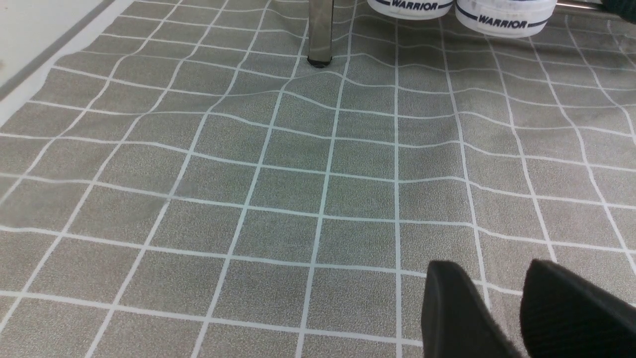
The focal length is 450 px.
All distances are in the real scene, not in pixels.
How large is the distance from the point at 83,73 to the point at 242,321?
30.2 centimetres

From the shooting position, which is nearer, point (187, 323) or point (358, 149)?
point (187, 323)

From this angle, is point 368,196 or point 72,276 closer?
point 72,276

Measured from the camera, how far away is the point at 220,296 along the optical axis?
25.2cm

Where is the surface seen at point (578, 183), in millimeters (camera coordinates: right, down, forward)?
(197, -1, 344)

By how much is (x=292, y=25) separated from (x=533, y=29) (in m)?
0.248

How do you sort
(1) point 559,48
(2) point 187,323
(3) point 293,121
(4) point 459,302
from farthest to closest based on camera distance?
(1) point 559,48
(3) point 293,121
(2) point 187,323
(4) point 459,302

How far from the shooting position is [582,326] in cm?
9.5

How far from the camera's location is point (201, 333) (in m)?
0.236

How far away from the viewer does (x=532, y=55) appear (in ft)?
1.578

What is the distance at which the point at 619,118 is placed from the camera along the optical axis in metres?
0.406

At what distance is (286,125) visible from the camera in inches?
14.39

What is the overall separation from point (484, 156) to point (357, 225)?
5.20 inches

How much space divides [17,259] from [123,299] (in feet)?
0.235

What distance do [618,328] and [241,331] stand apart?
0.189 m

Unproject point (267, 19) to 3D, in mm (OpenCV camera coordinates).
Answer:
(-60, -187, 507)

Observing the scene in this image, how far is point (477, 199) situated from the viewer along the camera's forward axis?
32.3 centimetres

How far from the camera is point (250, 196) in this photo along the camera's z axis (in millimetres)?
307

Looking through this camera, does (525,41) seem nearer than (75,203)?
No

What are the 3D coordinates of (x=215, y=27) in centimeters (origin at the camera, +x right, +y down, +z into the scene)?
(-11.3, -17.1, 48.9)

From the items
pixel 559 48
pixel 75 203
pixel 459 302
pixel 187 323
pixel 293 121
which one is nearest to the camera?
pixel 459 302

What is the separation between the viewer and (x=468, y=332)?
3.17 inches

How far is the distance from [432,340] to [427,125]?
301mm
